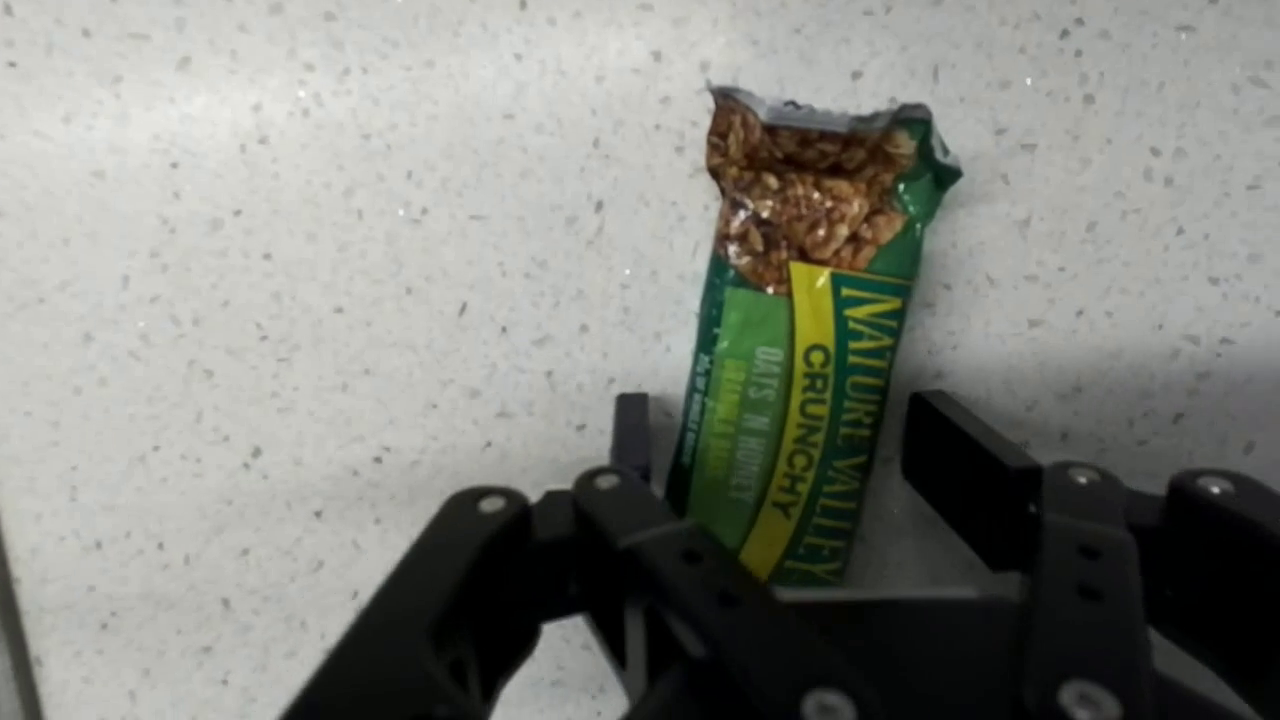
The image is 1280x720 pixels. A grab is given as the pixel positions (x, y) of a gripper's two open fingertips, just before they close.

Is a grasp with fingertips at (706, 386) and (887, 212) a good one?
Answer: No

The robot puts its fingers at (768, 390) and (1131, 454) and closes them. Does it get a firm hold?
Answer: No

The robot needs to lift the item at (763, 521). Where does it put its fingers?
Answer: [[645, 320], [931, 362]]

